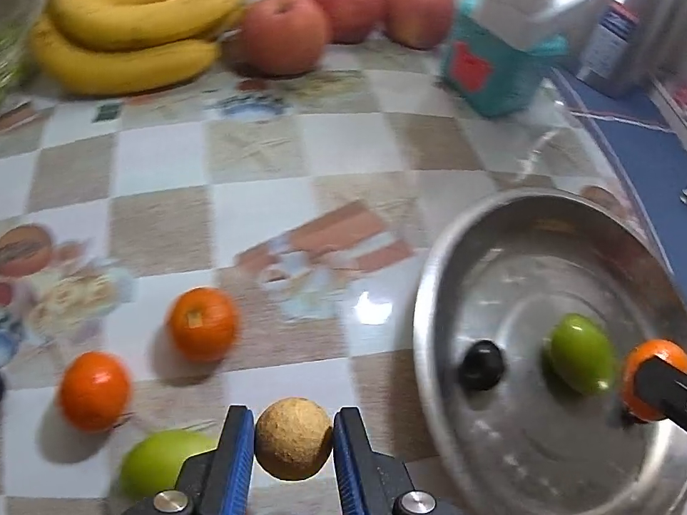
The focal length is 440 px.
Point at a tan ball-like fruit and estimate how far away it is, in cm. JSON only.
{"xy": [290, 436], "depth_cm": 11.9}
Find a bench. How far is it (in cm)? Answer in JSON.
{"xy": [266, 158], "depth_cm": 28.5}
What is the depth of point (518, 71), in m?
0.272
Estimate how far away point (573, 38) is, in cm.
35.6
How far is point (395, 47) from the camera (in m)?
0.362
